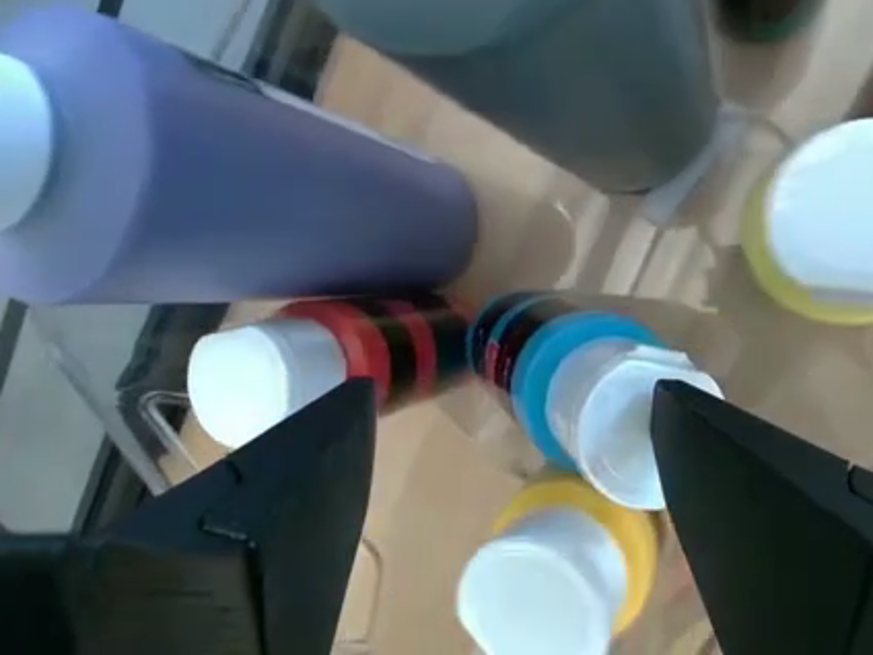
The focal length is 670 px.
From the wrist cam's point of view, where is the lilac bottle at 198,159 relative to the gripper's aim, horizontally and vertically in centimetres?
=> 5.1 left and 3.9 up
From this vantage point, how far off is the lilac bottle at 198,159 in centimetres? Number only.
=> 10.8
